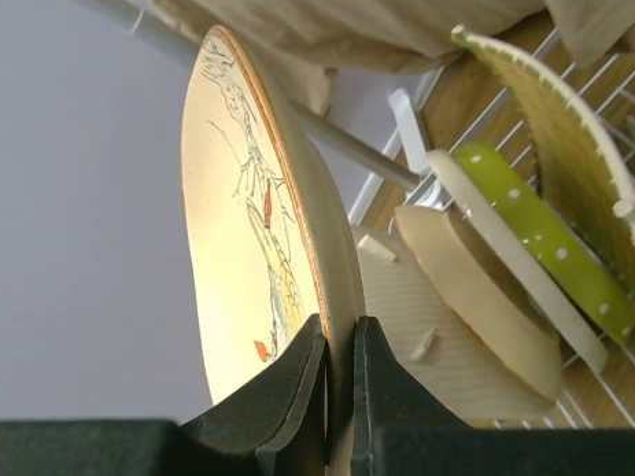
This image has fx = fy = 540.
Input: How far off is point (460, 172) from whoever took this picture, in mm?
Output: Roughly 355mm.
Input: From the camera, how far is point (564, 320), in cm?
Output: Around 31.4cm.
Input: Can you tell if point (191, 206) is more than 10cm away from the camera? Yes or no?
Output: yes
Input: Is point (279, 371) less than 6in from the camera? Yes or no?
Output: yes
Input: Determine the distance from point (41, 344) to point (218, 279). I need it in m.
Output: The distance is about 0.525m.
